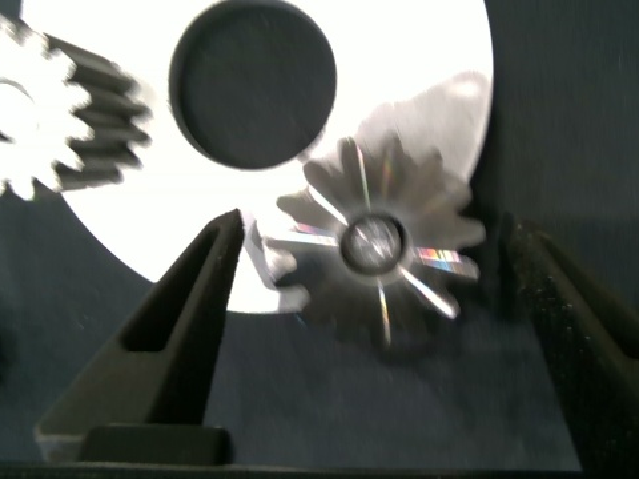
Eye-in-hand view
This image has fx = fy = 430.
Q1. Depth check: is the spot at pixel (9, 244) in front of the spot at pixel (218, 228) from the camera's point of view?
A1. No.

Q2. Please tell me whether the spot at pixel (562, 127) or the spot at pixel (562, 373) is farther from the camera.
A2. spot at pixel (562, 127)

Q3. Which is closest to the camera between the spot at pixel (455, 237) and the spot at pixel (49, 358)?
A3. spot at pixel (455, 237)

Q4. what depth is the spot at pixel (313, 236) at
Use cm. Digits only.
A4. 10.6

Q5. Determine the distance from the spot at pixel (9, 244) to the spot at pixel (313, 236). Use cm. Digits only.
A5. 11.6

